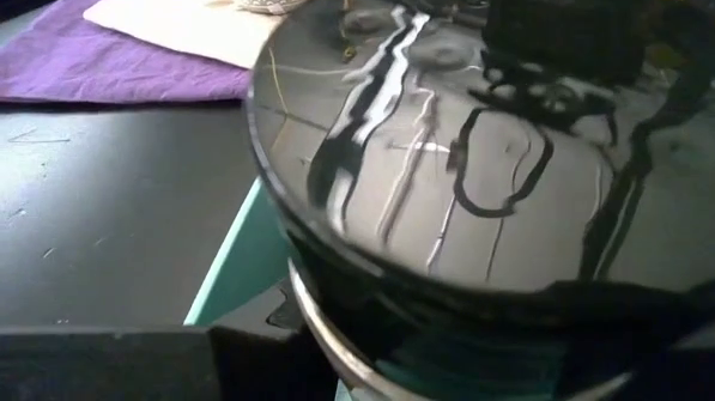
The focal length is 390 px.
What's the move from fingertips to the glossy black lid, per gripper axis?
0.4 in right / 1.7 in up / 1.3 in back.
